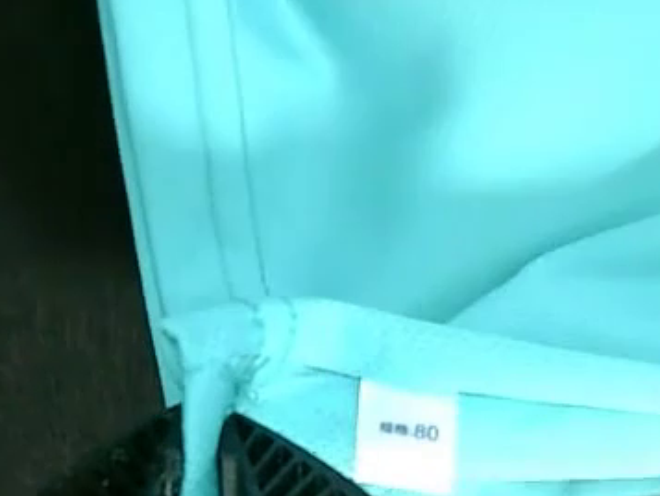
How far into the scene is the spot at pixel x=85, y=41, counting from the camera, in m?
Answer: 0.162m
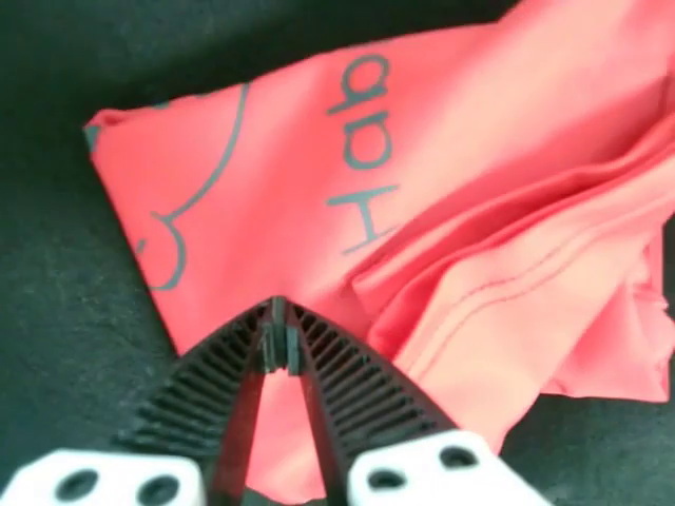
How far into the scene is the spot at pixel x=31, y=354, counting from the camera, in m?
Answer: 0.179m
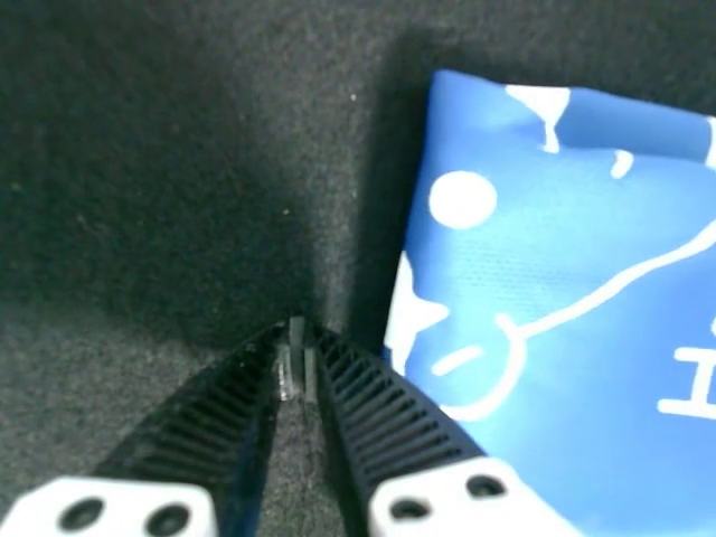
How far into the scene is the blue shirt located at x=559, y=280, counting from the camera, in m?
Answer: 0.135m
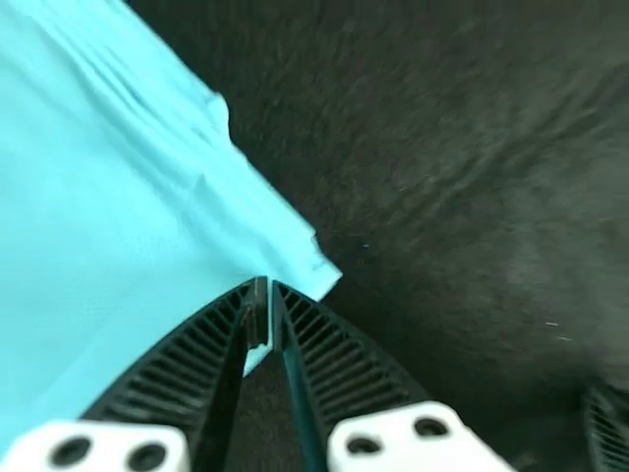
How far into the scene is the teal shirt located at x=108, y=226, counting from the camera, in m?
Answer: 0.169m
